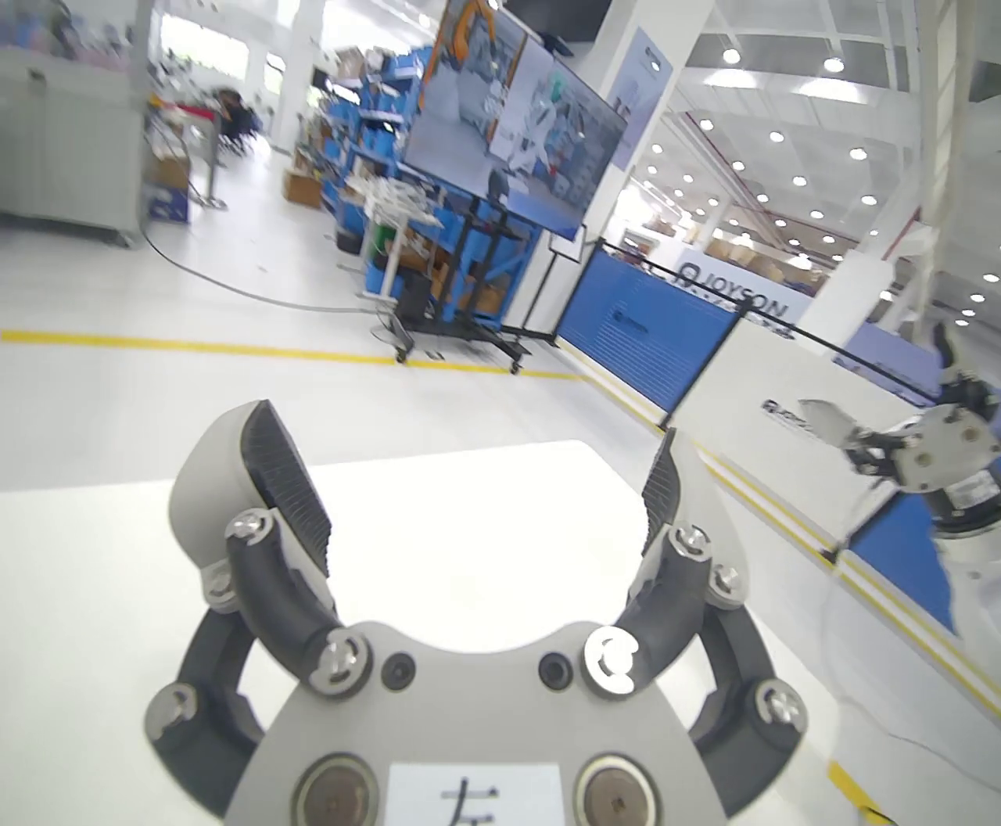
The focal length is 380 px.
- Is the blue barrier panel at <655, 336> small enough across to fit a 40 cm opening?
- No
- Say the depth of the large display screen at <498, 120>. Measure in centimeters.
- Somewhere near 197.0 cm.
